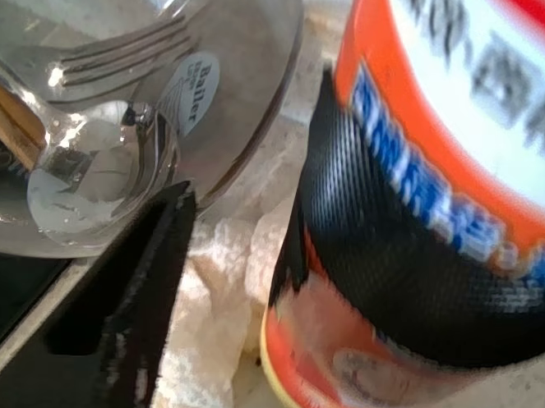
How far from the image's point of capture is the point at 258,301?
0.18m

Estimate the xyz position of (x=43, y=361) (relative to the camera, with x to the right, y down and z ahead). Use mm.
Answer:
(-39, 27, 93)

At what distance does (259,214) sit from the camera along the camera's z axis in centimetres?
19.6

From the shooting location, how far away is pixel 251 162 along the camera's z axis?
21.3 centimetres

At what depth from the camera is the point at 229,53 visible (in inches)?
7.62

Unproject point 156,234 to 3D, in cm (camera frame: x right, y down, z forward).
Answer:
(-2.6, 0.7, 12.4)

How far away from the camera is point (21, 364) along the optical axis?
0.09 m

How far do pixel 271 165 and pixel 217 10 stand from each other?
0.06 meters

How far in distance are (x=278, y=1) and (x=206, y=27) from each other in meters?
0.03

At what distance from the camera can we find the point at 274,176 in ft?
0.68

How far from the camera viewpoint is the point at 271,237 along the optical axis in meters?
0.19

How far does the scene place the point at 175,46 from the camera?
0.19 m

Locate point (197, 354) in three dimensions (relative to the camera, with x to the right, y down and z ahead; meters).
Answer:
(-0.023, 0.048, 0.170)

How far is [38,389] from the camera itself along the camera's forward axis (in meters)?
0.09
